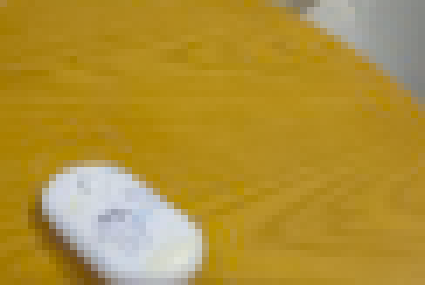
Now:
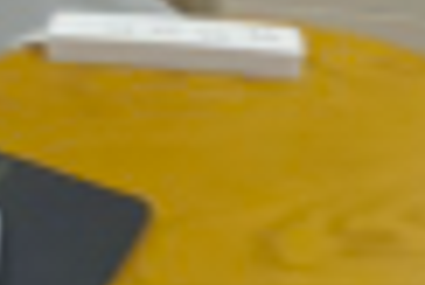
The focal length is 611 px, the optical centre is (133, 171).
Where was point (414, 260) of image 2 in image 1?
[60, 89]
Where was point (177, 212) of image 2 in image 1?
out of view
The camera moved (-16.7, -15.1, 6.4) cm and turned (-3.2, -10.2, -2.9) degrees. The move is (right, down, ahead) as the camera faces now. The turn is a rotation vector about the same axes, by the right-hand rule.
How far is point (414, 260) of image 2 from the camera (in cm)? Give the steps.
In image 1: (60, 89)
Lens distortion: too large to triangulate
Depth ≈ 39.3 cm
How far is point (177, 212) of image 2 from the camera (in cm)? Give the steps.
In image 1: out of view, so can't triangulate
Depth ≈ 43.3 cm
